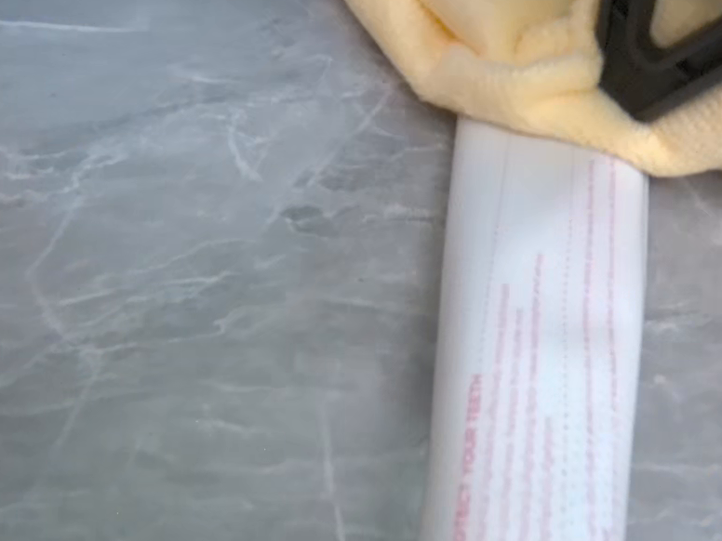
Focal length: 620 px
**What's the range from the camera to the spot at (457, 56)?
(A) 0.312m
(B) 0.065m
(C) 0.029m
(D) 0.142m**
D

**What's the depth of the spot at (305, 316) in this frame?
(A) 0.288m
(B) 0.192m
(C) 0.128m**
C

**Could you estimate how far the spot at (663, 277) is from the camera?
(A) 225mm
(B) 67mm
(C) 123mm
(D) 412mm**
C

